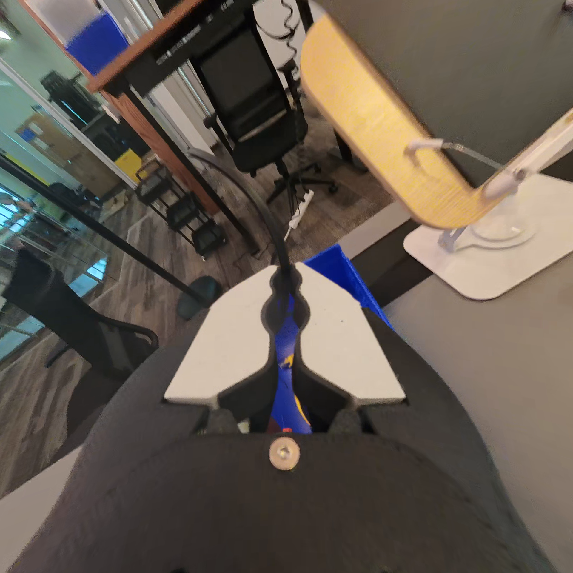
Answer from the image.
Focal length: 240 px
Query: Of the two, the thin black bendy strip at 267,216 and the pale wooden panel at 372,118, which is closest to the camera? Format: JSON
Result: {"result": "thin black bendy strip"}
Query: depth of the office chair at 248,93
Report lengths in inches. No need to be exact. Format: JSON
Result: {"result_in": 62}
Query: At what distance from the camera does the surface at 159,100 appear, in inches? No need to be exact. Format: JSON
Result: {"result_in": 112}
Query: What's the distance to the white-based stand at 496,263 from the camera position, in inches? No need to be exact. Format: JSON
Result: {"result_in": 13}
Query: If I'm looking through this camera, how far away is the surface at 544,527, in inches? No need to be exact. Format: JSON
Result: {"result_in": 8}
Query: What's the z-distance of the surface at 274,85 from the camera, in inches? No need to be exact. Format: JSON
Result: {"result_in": 62}
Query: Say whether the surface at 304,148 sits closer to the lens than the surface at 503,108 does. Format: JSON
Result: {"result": false}
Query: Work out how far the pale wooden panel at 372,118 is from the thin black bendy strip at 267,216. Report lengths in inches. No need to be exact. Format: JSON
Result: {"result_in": 7}
